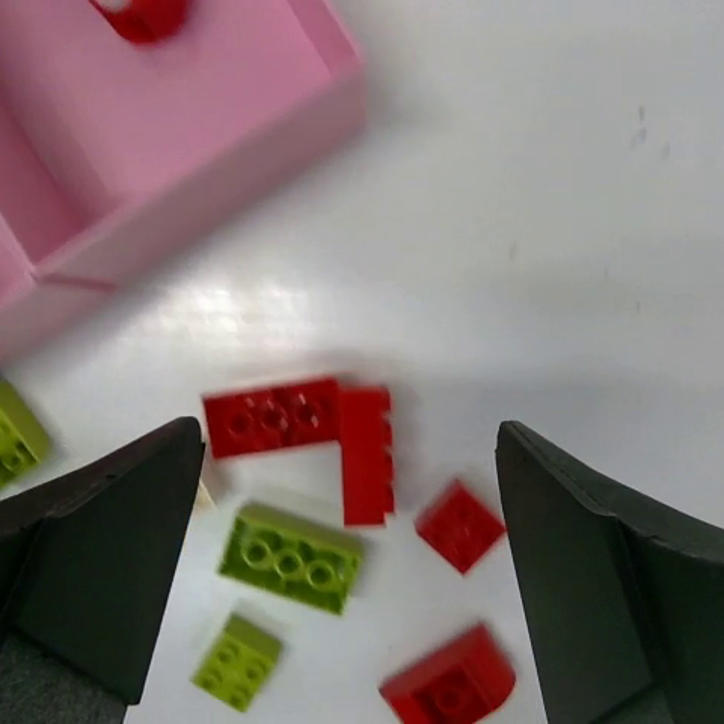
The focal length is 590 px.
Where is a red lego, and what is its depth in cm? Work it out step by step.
Pixel: (457, 524)
Edge pixels: (435, 502), (485, 552)
Apparent size = √((485 − 435)² + (552 − 502)²) = 71 px
Physical size ≈ 3.3 cm
Depth = focal length × physical size / apparent size = 590 × 3.3 / 71 = 27.4 cm
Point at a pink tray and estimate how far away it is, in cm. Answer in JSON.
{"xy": [52, 154], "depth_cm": 28.5}
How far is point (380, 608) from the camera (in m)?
0.300
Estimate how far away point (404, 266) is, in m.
0.289
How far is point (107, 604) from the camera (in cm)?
9.9
